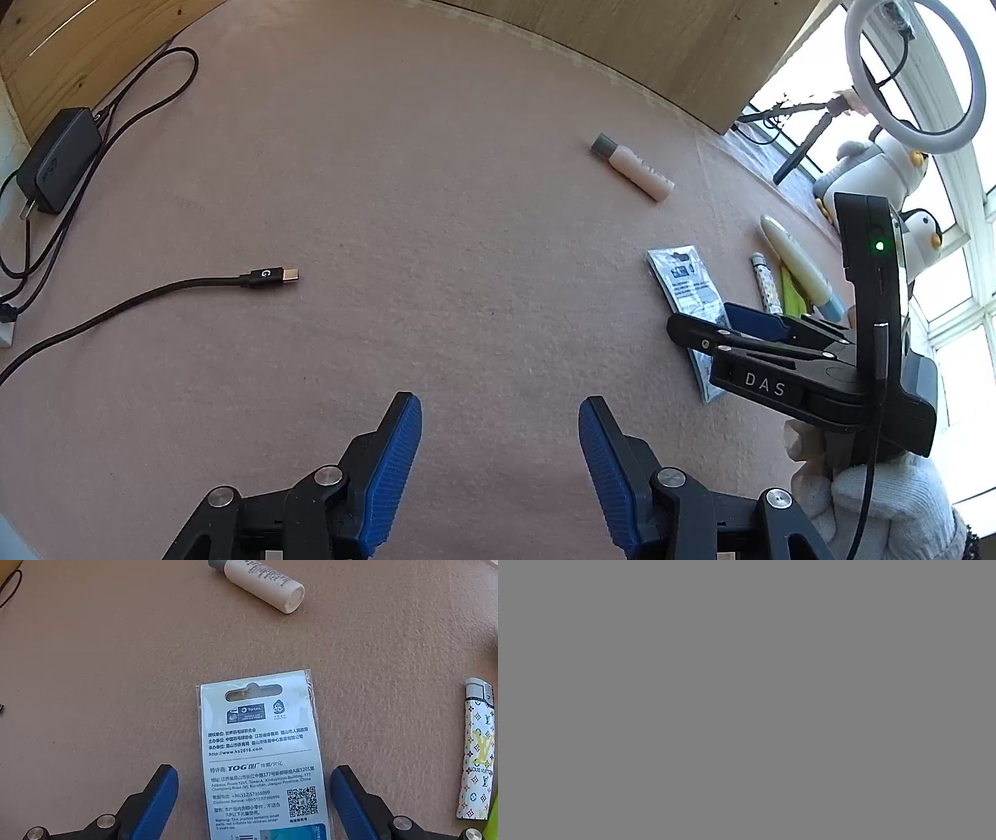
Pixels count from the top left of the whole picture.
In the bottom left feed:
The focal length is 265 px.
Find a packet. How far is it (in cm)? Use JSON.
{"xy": [266, 780], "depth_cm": 11.7}
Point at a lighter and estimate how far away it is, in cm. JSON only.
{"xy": [475, 749], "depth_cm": 10.2}
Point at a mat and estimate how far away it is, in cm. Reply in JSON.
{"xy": [380, 608], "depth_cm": 15.0}
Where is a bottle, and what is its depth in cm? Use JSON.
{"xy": [258, 580], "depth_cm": 15.1}
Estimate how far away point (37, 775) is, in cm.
13.9
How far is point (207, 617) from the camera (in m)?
0.16
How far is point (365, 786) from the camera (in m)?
0.12
